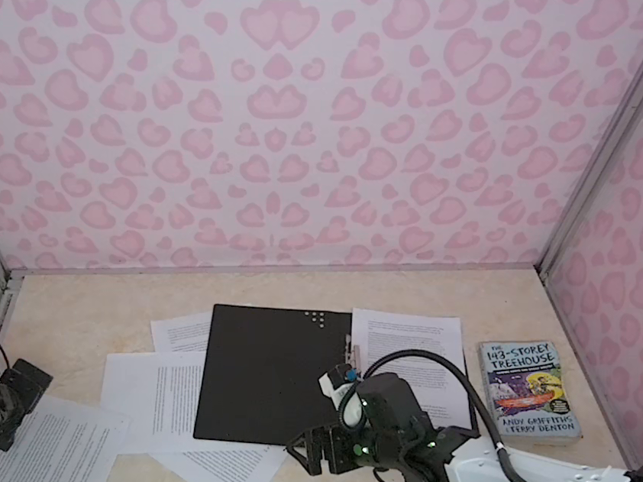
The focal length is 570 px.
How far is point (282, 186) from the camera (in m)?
1.112
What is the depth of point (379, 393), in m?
0.703
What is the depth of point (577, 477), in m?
0.517
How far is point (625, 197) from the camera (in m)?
1.034
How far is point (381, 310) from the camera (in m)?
1.177
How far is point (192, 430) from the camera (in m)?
0.987
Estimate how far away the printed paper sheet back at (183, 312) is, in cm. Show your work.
Actual span ≈ 11.3 cm
Edges: (155, 312), (211, 311)
Span in pixels = √((211 − 155)² + (312 − 311)²) = 56 px
Depth = focal length × actual span ÷ span in pixels = 570 × 11.3 ÷ 56 = 115.0 cm
